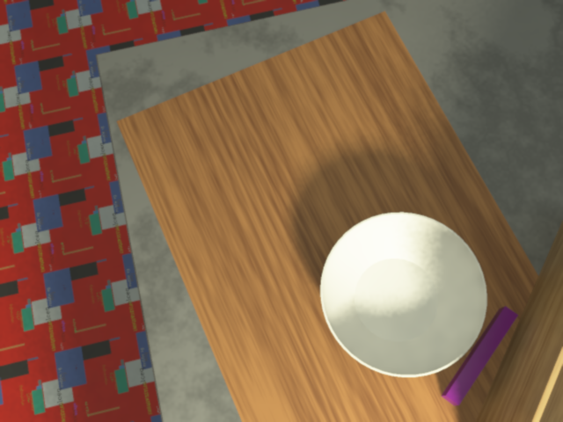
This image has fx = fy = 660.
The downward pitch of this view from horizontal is 73 degrees.
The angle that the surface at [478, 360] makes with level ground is 0 degrees.
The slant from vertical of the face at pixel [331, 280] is 35 degrees.
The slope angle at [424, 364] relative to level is 55 degrees.
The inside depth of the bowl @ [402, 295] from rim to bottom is 51 mm.
